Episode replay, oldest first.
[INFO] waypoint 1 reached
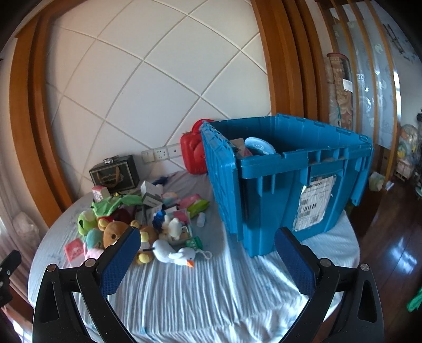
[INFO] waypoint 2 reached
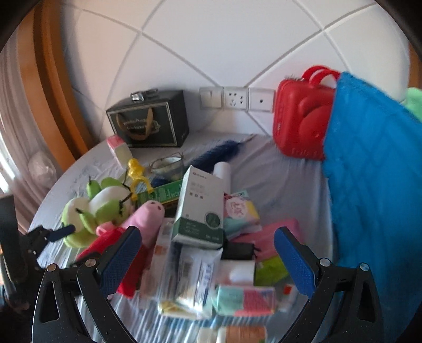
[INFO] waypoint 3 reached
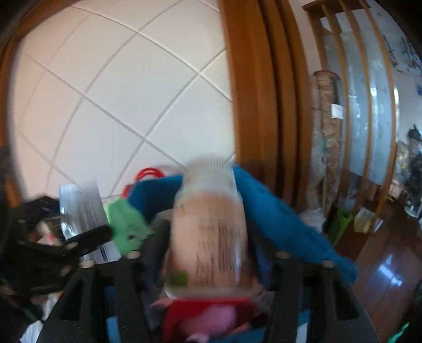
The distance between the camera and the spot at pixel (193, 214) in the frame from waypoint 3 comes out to 9.2 cm.
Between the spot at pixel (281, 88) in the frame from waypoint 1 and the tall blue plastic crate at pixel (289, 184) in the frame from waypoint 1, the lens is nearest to the tall blue plastic crate at pixel (289, 184) in the frame from waypoint 1.
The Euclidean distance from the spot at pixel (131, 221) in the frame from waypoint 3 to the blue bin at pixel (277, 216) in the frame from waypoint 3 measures 34.8 cm.
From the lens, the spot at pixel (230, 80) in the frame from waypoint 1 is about 84.1 cm away.
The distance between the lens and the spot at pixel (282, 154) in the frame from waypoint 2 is 44.7 cm.
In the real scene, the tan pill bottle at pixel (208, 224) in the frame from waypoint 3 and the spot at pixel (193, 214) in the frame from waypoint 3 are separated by 1.2 cm, point to point.
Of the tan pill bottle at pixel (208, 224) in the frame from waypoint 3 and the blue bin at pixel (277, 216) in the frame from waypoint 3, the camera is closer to the tan pill bottle.
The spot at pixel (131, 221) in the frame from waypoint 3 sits 35.4 cm from the camera.
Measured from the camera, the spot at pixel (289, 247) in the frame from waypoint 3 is 29.4 cm away.
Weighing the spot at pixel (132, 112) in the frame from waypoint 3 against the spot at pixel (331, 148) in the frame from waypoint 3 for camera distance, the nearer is the spot at pixel (132, 112) in the frame from waypoint 3.
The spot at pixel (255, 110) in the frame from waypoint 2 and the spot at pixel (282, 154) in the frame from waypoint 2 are 18.4 cm apart.
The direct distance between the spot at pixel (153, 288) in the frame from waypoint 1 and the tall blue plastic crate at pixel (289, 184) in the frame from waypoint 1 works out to 39.9 cm.
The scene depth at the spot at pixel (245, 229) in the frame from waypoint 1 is 34.2 cm.
